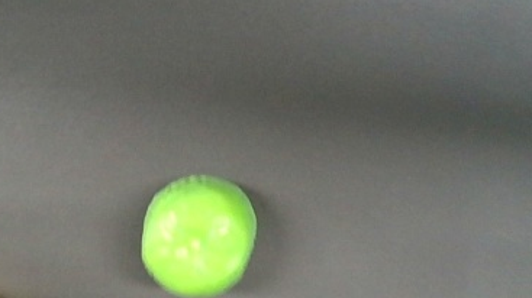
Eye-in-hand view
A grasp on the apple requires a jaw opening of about 7 cm.
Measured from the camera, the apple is 31 cm away.
